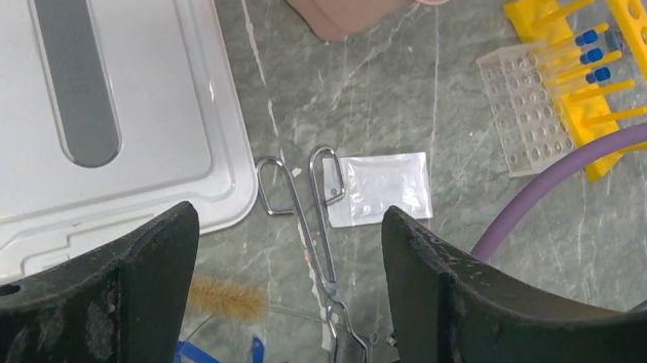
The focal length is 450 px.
For a person standing where the camera is and facing the same way, which hand, right or left, is nearer to the white lid?
=> left
To push the white lid off the nearer of the photo's left and right edges, which side of it do I poke, right or left?
=> right
